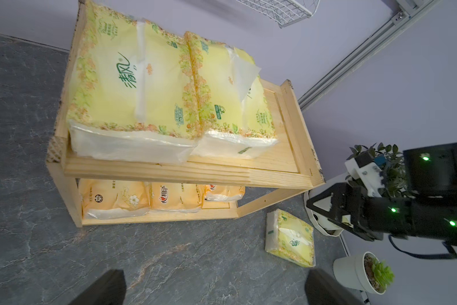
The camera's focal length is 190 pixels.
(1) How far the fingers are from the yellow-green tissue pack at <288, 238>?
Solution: 41.1cm
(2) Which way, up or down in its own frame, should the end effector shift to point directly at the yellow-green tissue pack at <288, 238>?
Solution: down
